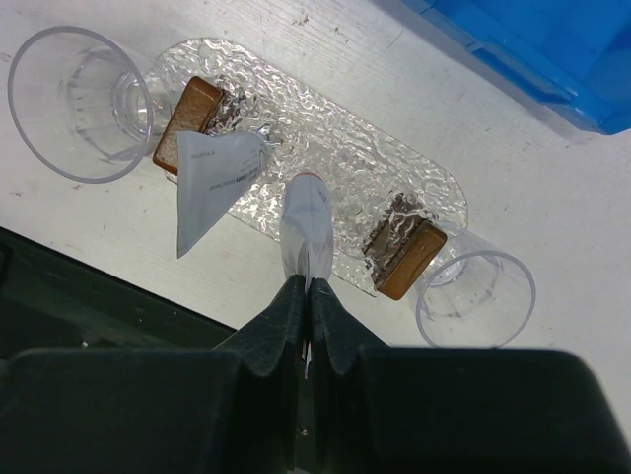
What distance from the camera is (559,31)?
0.938 feet

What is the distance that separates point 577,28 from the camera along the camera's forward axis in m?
0.28

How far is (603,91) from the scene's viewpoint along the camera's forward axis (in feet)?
0.89

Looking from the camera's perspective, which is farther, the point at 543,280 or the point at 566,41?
the point at 543,280

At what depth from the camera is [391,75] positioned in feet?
0.98

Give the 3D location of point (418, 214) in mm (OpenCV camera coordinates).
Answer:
(71, -14, 264)

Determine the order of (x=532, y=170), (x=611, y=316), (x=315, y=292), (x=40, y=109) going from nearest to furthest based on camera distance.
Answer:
(x=315, y=292) < (x=40, y=109) < (x=532, y=170) < (x=611, y=316)

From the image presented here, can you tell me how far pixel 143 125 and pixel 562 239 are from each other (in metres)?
0.37

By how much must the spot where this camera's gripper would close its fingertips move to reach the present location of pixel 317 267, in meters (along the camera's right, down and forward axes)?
(0.005, -0.007, 0.002)

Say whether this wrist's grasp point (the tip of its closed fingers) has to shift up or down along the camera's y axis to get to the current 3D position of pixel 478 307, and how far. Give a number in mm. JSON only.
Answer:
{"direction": "down", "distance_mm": 50}

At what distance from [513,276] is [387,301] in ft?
0.39

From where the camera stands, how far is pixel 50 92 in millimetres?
236

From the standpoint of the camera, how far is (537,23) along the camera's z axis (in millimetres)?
284

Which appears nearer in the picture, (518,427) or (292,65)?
(518,427)

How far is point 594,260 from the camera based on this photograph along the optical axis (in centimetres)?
35.8

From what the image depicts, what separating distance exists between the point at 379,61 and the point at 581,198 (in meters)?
0.21

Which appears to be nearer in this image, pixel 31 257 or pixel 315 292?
pixel 315 292

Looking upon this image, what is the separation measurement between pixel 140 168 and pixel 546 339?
41.8cm

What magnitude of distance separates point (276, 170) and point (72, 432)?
29.9cm

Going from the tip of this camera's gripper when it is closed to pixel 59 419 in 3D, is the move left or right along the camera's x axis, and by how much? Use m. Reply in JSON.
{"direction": "left", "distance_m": 0.017}

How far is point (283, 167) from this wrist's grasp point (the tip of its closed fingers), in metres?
0.19

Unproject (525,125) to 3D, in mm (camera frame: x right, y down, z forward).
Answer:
(172, -89, 313)

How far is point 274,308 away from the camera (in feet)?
0.35

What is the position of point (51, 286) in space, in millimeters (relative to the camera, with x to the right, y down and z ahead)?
(-244, 48, 358)

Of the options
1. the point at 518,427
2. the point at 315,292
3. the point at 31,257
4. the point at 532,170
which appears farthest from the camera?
the point at 31,257

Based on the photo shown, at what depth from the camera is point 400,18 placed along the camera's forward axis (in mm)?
284
